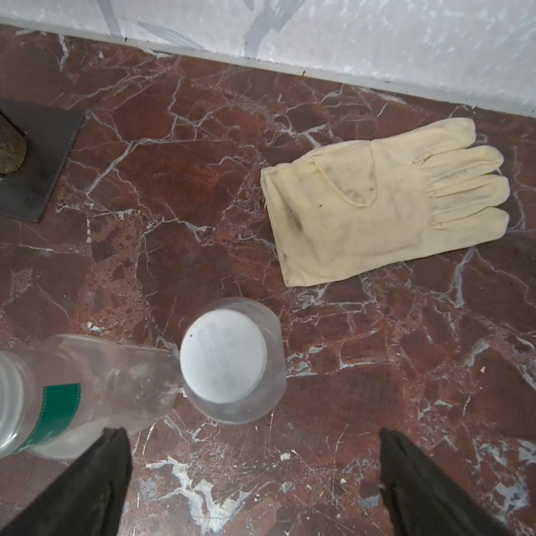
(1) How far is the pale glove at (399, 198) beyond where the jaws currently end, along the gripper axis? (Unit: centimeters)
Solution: 25.9 cm
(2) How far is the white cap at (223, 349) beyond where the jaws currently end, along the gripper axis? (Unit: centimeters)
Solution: 4.5 cm
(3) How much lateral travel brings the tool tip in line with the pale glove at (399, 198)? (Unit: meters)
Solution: 0.156 m right
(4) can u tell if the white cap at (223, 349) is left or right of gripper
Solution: left
